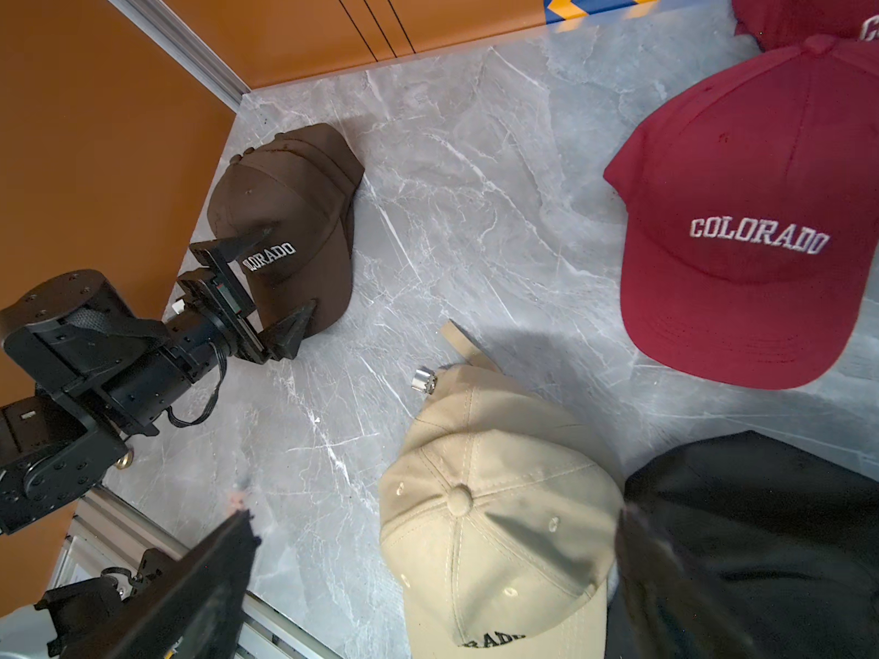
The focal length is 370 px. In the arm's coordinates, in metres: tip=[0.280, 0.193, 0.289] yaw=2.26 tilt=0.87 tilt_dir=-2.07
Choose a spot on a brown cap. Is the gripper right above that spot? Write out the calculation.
Brown cap: at (290, 189)
Where the gripper would land: (538, 487)
Gap right in the picture ≈ -0.269 m
Gap up in the picture ≈ 0.298 m
Picture right, in the arm's axes = (cos(yaw), sin(yaw)) = (cos(2.26), sin(2.26)) = (-0.636, 0.772)
Picture up, in the arm's axes = (-sin(yaw), cos(yaw)) = (-0.772, -0.636)
Move = gap right * picture right + gap up * picture up = -0.269 * (-0.636, 0.772) + 0.298 * (-0.772, -0.636) = (-0.059, -0.397) m
New position = tip + move = (0.280, 0.193) + (-0.059, -0.397) = (0.221, -0.204) m
Distance to move = sqrt((-0.059)^2 + (-0.397)^2) = 0.401 m
Lined up (within 0.02 m)? 0.401 >= 0.02, so no
